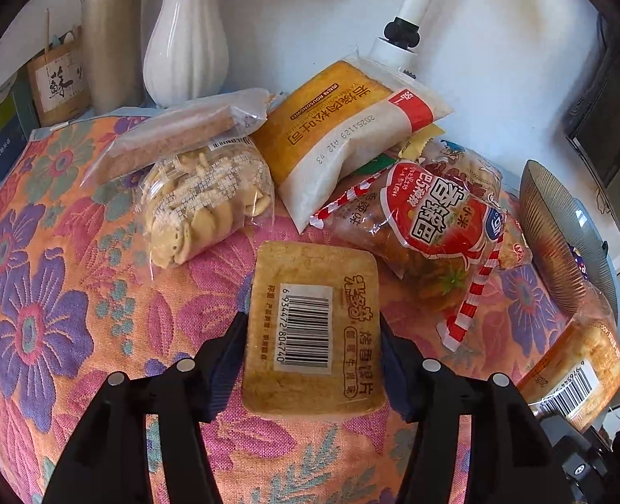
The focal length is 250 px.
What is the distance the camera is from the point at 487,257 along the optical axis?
116 mm

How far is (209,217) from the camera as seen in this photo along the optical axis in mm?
112

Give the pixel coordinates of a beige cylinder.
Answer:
(109,46)

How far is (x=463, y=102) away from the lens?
27.9cm

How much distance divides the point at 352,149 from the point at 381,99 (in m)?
0.041

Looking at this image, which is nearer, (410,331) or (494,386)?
(494,386)

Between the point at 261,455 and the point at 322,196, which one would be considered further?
the point at 322,196

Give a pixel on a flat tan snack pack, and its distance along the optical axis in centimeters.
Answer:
[313, 328], 9.2 centimeters

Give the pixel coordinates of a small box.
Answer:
(59, 83)

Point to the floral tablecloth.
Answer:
[64, 270]

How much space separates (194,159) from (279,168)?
0.182 ft

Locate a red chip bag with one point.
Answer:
(430, 221)

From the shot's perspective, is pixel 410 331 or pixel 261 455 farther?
pixel 410 331

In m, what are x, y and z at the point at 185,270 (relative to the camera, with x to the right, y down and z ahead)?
(-0.068, 0.010, 0.126)

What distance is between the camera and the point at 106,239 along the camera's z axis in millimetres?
119

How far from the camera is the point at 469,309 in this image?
120 millimetres

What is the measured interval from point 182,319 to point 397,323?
12.0 cm

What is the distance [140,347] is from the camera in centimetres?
9.7

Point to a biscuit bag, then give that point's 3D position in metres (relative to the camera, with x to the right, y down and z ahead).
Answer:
(201, 198), at (-0.052, -0.026, 0.112)

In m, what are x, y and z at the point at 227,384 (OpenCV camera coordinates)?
(-0.029, 0.047, 0.077)

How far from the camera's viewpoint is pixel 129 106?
0.192 meters

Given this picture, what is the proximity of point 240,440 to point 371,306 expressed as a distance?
86 millimetres

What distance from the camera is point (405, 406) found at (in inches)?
2.52
